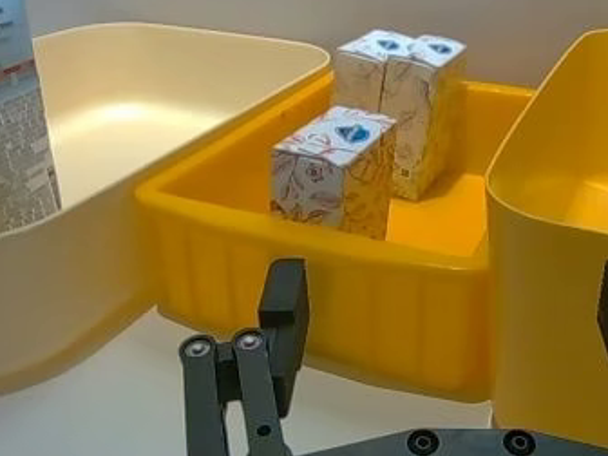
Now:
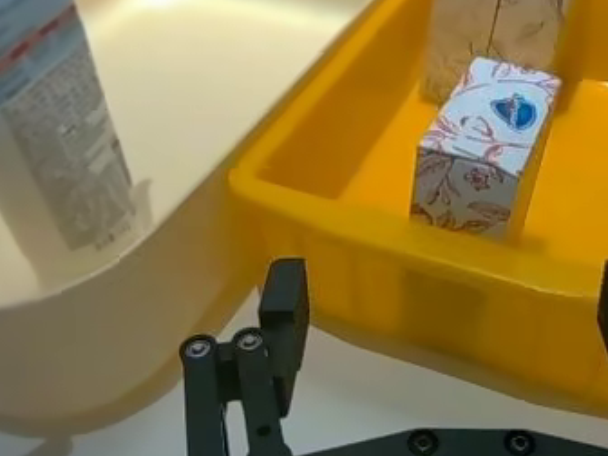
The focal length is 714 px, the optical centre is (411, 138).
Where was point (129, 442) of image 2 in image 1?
[22, 405]
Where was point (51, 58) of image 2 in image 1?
[10, 93]
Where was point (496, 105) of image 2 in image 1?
[339, 129]
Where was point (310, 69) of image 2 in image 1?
[217, 127]
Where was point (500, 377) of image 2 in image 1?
[348, 367]
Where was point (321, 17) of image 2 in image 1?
hidden
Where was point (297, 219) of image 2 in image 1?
[183, 216]
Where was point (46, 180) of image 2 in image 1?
out of view
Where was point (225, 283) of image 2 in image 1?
[127, 291]
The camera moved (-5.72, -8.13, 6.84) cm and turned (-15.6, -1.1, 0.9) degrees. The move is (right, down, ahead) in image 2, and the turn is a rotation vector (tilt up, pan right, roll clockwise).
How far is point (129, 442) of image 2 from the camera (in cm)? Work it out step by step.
Same point in image 1: (22, 405)
Lens distortion: small
Corrected for the turn = (22, 405) rotated by (15.6, 1.1, -0.9) degrees = (65, 203)
Parallax in y = 203 − 442 = -239 px
Pixels from centre = 203 − 138 = 65 px
Depth = (focal length × move down − pixels from centre × move ahead) ÷ parallax = (714 × (-8.13) − 65 × 6.84) ÷ (-239) = (-5804.82 − 444.6) ÷ (-239) = -6249.42 ÷ (-239) = 26.1 cm
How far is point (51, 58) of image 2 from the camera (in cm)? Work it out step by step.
Same point in image 1: (10, 93)
Lens distortion: small
Corrected for the turn = (10, 93) rotated by (15.6, 1.1, -0.9) degrees = (4, -102)
Parallax in y = -102 − 58 = -160 px
Pixels from centre = -102 − 138 = -240 px
Depth = (focal length × move down − pixels from centre × move ahead) ÷ parallax = (714 × (-8.13) − (-240) × 6.84) ÷ (-160) = (-5804.82 − (-1641.6)) ÷ (-160) = -4163.22 ÷ (-160) = 26.0 cm
